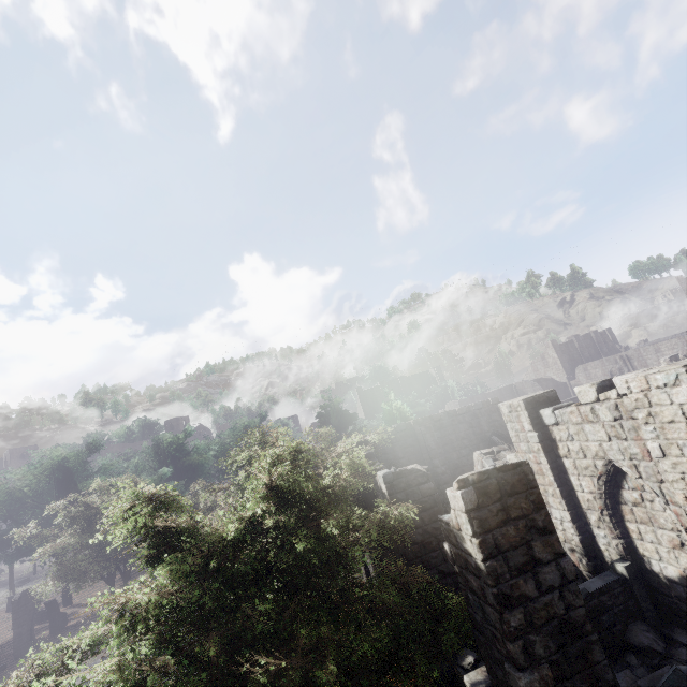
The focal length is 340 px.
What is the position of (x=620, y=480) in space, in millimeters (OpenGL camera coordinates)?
(7087, -3496, -8773)

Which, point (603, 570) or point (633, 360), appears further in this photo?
point (633, 360)

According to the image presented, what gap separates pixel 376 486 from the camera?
10.4 metres

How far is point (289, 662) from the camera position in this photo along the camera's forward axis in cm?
415

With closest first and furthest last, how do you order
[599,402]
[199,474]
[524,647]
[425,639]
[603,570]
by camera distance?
[524,647] < [425,639] < [599,402] < [603,570] < [199,474]

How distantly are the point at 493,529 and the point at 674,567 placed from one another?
21.9 feet

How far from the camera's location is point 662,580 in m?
8.30

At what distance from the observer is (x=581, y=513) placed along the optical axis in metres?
9.92

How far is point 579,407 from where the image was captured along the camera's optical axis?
9.16 m

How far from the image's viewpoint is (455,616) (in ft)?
19.7

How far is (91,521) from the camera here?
21.8 m

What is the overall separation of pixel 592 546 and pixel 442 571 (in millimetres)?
4513

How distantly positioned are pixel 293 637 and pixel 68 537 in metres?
21.5

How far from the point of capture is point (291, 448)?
7637 mm

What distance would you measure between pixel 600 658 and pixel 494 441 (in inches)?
650

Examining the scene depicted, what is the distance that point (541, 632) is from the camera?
4738 millimetres

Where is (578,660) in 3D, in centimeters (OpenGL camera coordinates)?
(321, -435, -471)

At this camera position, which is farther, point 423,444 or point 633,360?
point 633,360

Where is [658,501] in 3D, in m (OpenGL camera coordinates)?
(7.08, -3.56, -7.72)

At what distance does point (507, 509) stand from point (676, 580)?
264 inches

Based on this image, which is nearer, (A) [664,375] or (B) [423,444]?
(A) [664,375]

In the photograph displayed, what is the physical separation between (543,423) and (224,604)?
31.5 ft

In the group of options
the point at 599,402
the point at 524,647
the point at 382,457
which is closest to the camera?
the point at 524,647
